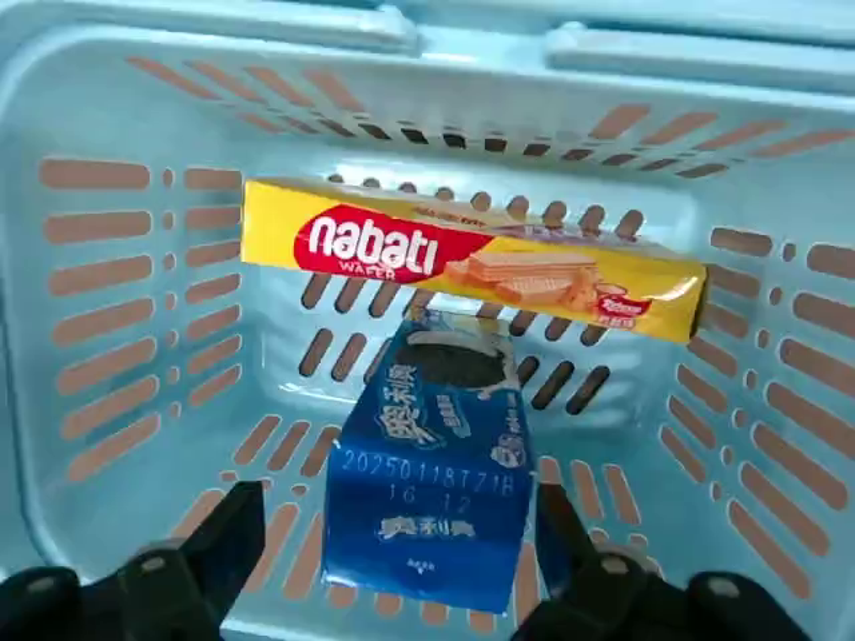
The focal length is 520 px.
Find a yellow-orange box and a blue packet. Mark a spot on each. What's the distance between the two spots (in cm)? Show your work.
Yellow-orange box: pixel (469, 259), depth ≈ 21.3 cm
Blue packet: pixel (433, 469), depth ≈ 15.4 cm
Offset across the image ≈ 7.2 cm
Depth offset = 21.3 - 15.4 = 5.9 cm
Total distance = √(offset across the image² + depth offset²) = √(7.2² + 5.9²) = 9.3 cm
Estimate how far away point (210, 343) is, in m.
0.288
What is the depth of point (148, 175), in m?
0.221
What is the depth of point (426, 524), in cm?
15.6
